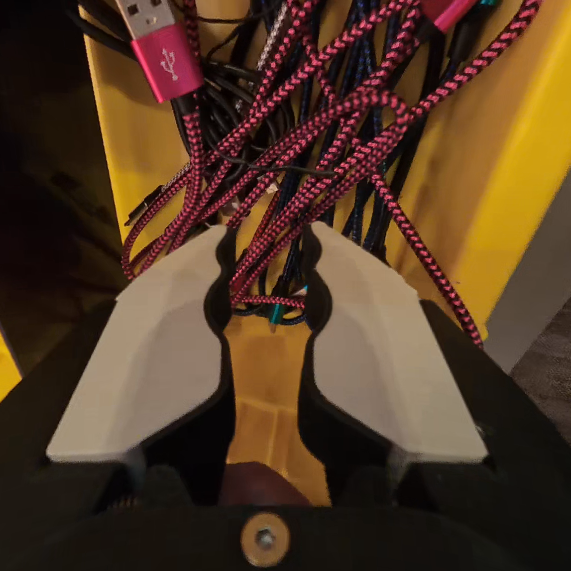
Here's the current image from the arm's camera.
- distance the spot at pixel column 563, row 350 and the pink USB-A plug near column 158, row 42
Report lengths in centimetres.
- Around 128.0 cm.
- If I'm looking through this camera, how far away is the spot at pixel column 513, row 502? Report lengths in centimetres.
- Around 6.0 cm.
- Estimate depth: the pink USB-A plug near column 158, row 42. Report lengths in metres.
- Around 0.105 m.
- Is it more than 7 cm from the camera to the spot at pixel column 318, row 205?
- Yes.
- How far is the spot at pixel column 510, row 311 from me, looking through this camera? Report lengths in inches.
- Around 7.3 in.
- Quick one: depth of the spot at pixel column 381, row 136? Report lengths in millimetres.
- Around 112 mm.
